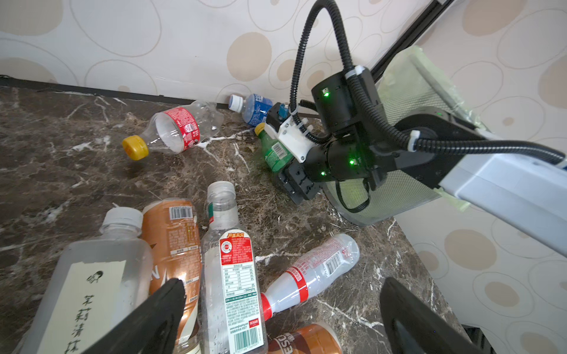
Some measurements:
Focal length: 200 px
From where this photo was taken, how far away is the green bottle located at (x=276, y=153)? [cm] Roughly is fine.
37 cm or so.
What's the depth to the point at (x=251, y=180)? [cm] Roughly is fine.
Around 39 cm.
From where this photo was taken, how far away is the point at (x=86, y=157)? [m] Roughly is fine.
Roughly 0.26 m from the viewpoint.
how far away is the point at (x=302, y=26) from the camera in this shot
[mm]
Estimated at 426 mm.
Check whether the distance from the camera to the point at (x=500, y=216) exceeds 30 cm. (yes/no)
no
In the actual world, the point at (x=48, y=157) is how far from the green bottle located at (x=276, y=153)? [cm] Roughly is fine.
About 30 cm.
